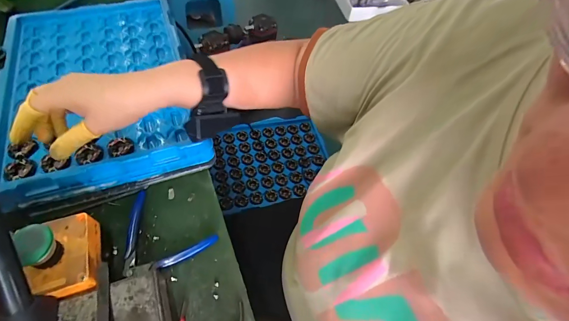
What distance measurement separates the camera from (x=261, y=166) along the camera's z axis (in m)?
0.758

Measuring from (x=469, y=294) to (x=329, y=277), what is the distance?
0.368ft

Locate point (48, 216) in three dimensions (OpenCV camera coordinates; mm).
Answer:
(-313, 74, 355)

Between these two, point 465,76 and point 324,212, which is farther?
point 324,212

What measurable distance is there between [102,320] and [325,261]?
0.216 meters

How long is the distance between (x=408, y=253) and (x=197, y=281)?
243 mm

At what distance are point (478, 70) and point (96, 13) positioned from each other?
616 mm

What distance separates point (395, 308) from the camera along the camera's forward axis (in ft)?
0.754

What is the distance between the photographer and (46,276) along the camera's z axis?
262 millimetres

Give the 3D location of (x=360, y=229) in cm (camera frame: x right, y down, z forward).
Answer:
(6.4, 5.9, 25.0)

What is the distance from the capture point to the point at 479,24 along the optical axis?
20.5 centimetres

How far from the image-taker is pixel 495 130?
0.191 meters

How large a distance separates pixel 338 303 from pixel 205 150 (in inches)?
9.83

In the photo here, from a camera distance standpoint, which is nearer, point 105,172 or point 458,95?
point 458,95

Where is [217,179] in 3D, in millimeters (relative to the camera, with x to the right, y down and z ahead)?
(-174, 47, 720)

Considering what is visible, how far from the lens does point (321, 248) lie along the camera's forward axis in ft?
0.894

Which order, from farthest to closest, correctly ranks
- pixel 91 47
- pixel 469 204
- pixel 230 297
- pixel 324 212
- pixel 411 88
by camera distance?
pixel 91 47 > pixel 230 297 > pixel 324 212 > pixel 411 88 > pixel 469 204

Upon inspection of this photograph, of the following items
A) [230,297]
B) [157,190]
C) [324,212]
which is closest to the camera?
[324,212]

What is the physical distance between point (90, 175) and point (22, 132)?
0.088 meters

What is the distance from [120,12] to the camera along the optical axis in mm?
522

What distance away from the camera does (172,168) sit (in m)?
0.383

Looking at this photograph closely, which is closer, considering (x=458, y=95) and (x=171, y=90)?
(x=458, y=95)

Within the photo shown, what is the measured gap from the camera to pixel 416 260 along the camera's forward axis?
0.211 metres
